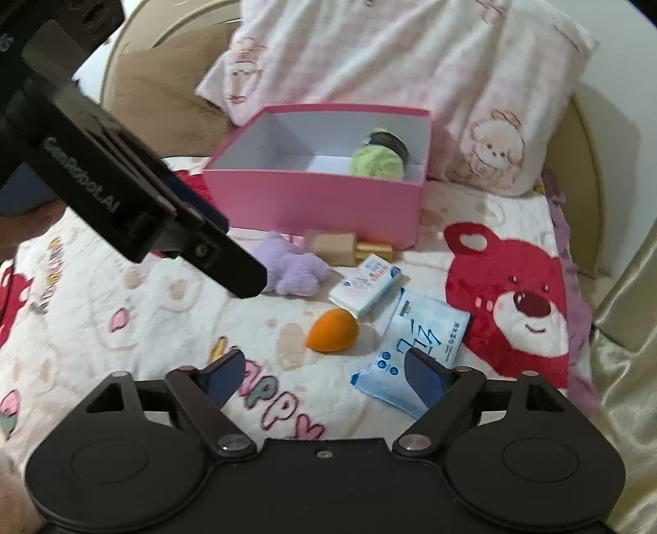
**From the camera's point of view, which is nearer: the pink patterned pillow at column 390, row 54 or pixel column 287, row 97?**
the pink patterned pillow at column 390, row 54

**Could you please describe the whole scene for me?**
A black robotic gripper is held over a bed covered with a white bedspread printed with red bears and other cartoon designs. An open pink box with a light green item inside sits near the pillows, and several small objects, including a purple plush, an orange egg-shaped item and a light blue packet, lie in front of it. A second black gripper-like arm reaches in from the upper left.

**Is the purple plush at column 294, row 267 further away from the camera than the brown cushion at column 164, row 95?**
no

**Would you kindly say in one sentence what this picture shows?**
It shows black robotic grippers over a bed with a cartoon-patterned cover, where small items lie in front of an open pink box.

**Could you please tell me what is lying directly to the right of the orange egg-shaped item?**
A light blue packet

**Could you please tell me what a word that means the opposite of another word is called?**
It is called an antonym.

**For this image, determine the depth of the small white carton at column 366, row 286.**
325 millimetres

**How far apart, point to point, are the brown cushion at column 164, row 95 and the small white carton at column 366, row 286?**
675 millimetres

